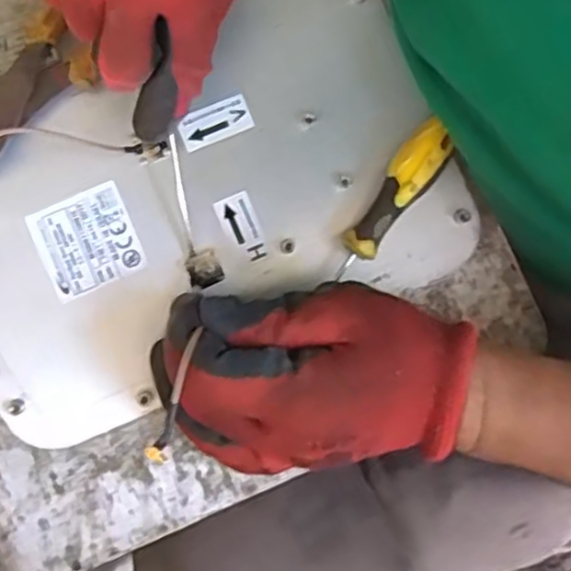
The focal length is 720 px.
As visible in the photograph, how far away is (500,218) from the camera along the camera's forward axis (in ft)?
1.260

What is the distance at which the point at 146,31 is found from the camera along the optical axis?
0.286 m

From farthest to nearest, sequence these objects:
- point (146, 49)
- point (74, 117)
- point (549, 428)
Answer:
point (74, 117), point (549, 428), point (146, 49)

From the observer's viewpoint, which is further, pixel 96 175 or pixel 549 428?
pixel 96 175

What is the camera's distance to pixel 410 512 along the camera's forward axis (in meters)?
0.379

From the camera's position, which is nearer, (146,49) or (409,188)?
(146,49)

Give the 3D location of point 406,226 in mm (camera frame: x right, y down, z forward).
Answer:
(64, -32, 389)

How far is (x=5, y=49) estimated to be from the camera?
0.359 metres

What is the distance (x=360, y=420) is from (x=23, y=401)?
0.576 ft

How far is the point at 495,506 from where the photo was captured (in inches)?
15.34

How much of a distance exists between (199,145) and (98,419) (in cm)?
15.2

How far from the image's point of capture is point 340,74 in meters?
0.380

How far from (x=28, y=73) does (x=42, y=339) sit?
13.8 centimetres

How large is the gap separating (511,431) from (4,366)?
24.6 cm

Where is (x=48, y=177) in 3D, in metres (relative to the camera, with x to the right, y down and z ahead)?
(-0.126, -0.057, 0.368)

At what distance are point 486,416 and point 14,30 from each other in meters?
0.299

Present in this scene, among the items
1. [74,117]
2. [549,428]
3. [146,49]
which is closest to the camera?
[146,49]

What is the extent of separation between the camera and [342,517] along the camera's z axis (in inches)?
15.08

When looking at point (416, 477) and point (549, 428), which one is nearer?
point (549, 428)

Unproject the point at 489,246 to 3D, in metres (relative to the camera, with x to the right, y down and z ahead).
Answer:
(0.107, -0.022, 0.393)

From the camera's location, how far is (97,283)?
37.1 centimetres

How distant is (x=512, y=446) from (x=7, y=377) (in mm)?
245

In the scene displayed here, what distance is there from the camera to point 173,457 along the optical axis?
381mm
